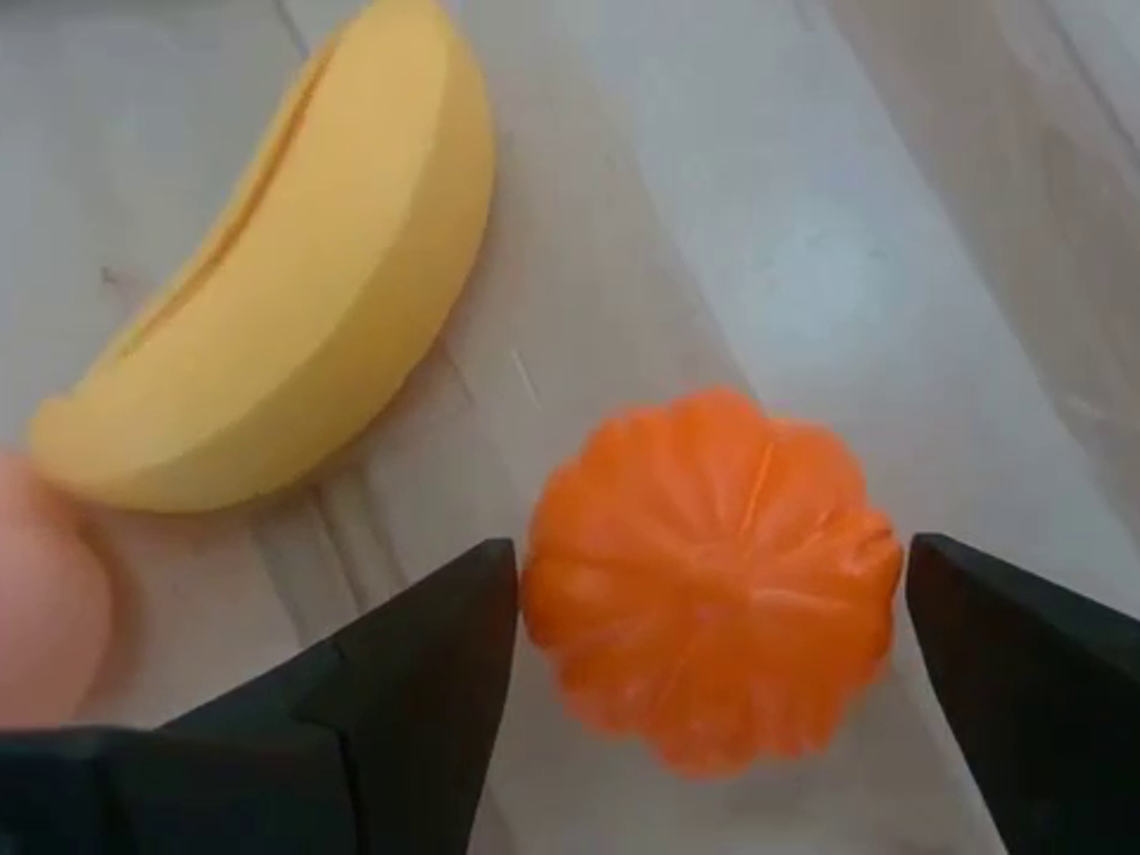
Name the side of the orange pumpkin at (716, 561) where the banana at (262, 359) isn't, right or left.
right
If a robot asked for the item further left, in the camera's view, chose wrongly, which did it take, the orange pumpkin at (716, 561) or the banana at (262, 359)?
the orange pumpkin
